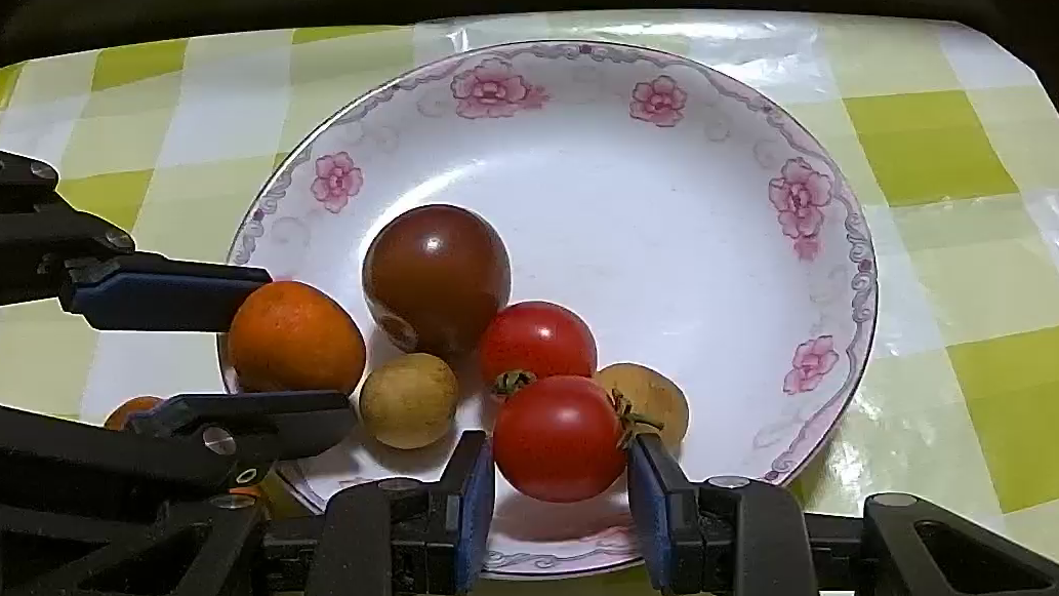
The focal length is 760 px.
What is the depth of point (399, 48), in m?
0.301
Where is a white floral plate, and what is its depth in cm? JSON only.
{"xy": [651, 198], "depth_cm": 24.6}
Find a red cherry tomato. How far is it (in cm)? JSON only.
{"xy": [560, 448], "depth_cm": 14.5}
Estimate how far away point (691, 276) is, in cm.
22.7
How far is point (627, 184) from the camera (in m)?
0.251
